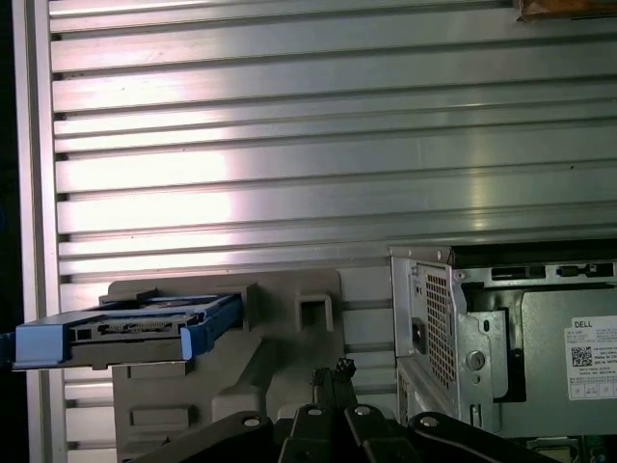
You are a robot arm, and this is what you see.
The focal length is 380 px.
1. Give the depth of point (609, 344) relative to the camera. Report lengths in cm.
19.5 cm
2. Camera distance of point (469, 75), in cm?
35.7 cm
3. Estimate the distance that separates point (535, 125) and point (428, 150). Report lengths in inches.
4.1 in
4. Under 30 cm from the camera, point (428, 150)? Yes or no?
no
